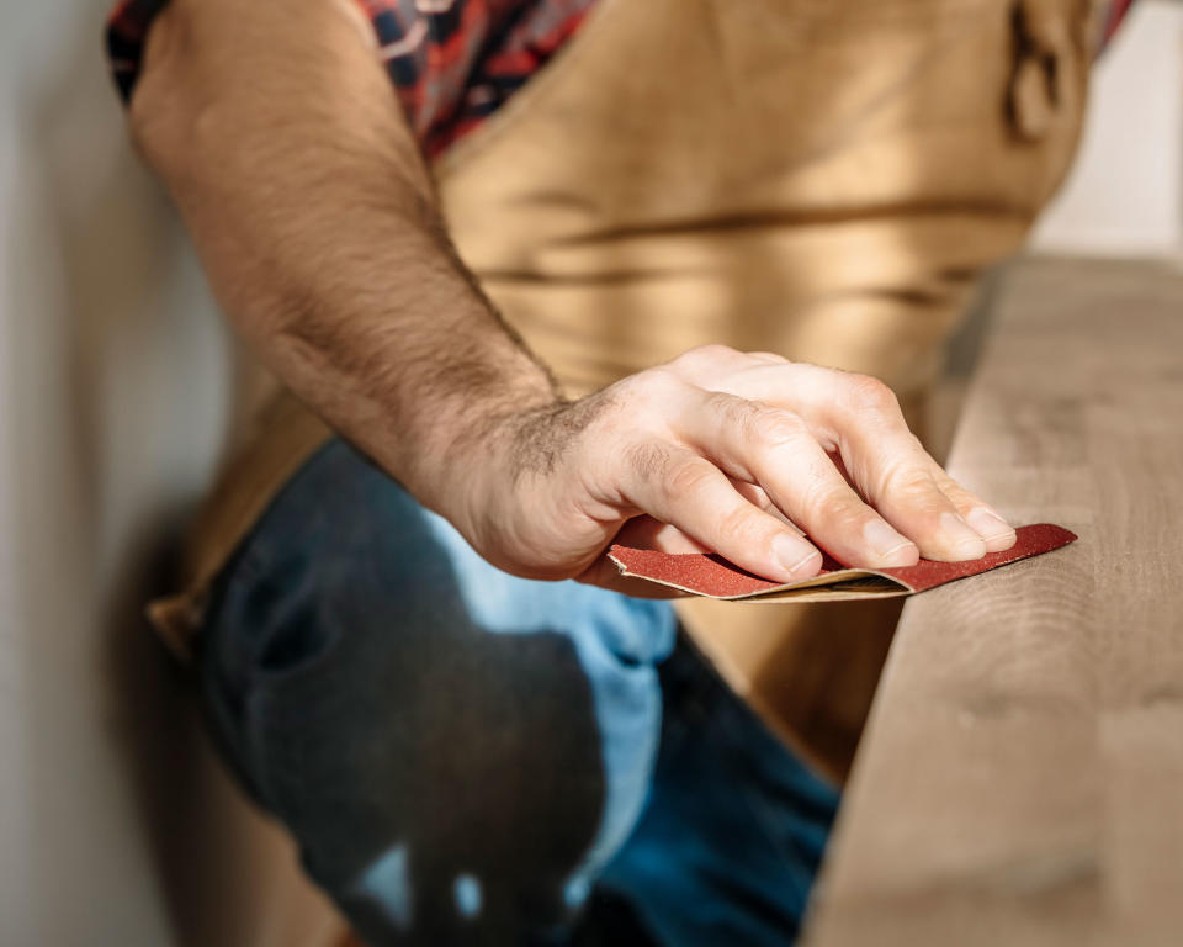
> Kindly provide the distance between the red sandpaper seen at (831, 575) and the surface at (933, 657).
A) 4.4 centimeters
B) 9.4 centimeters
A
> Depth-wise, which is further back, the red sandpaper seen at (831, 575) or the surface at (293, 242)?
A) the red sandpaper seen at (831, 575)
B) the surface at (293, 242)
B
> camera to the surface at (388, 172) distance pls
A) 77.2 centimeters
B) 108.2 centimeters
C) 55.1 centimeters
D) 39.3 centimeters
A
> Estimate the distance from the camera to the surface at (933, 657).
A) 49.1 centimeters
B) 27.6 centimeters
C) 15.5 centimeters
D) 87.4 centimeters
A
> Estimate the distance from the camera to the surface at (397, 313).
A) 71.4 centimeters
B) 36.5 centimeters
A
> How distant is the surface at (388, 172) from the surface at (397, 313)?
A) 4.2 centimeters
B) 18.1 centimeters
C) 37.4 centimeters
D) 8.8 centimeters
D
